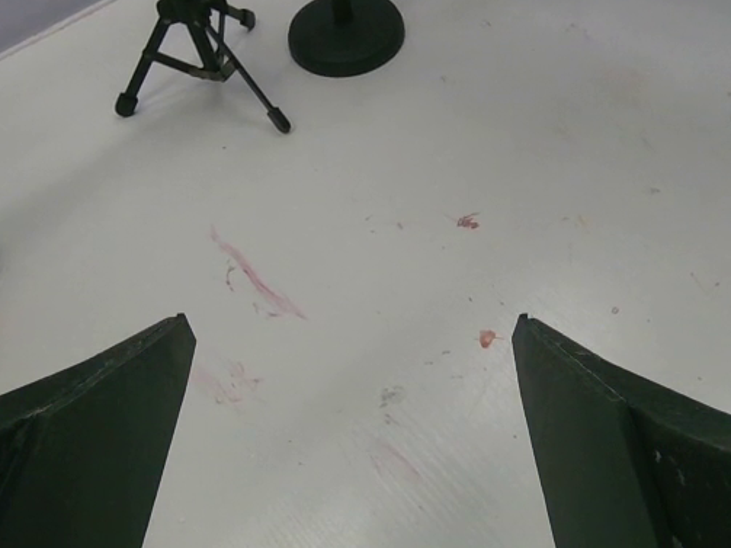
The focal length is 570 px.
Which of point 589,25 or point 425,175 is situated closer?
point 425,175

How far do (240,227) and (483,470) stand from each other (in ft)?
0.811

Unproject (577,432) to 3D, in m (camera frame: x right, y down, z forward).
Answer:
(0.039, 0.029, 0.104)

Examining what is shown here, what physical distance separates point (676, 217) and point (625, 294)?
77 millimetres

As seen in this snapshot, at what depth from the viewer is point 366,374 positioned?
1.208 ft

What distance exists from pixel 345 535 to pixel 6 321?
0.293 meters

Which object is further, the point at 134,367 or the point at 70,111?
the point at 70,111

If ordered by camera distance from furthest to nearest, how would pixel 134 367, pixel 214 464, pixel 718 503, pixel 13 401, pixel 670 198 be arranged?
pixel 670 198, pixel 214 464, pixel 134 367, pixel 13 401, pixel 718 503

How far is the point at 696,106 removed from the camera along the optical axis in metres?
0.447

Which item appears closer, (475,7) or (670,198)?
(670,198)

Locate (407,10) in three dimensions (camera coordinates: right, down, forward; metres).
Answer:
(0.041, -0.257, 0.547)

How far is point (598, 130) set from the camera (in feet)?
1.462

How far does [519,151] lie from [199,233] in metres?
0.257

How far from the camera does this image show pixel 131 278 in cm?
42.6

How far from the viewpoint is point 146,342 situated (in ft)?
0.412

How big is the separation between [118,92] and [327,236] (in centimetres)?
27.4

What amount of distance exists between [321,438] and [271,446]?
0.104 feet

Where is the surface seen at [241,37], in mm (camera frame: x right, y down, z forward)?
(-122, -234, 557)

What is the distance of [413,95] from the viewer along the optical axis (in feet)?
1.604

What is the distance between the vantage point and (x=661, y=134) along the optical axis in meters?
0.437

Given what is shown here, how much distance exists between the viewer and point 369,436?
0.348 meters

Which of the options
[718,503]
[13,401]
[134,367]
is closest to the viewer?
[718,503]

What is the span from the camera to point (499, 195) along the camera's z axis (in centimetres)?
42.5
